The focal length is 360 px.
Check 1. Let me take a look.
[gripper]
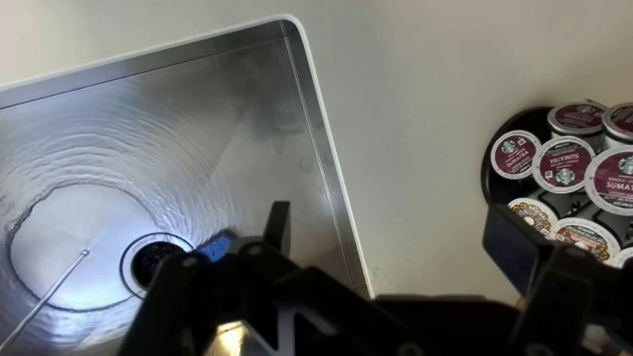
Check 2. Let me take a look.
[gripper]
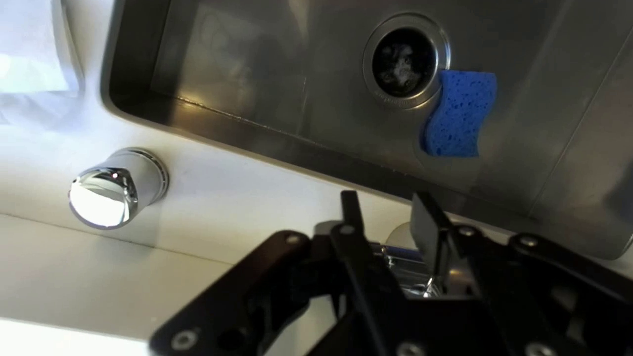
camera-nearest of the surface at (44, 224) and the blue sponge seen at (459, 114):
the surface at (44, 224)
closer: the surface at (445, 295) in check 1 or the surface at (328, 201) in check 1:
the surface at (445, 295) in check 1
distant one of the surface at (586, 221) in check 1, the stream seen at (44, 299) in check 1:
the stream seen at (44, 299) in check 1
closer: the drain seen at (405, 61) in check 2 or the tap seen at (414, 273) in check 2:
the tap
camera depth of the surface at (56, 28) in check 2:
217 mm
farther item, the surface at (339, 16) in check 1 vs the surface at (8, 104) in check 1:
the surface at (8, 104) in check 1
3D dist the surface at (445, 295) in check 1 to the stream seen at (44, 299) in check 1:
576 mm
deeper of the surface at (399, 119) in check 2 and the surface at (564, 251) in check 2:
the surface at (399, 119) in check 2
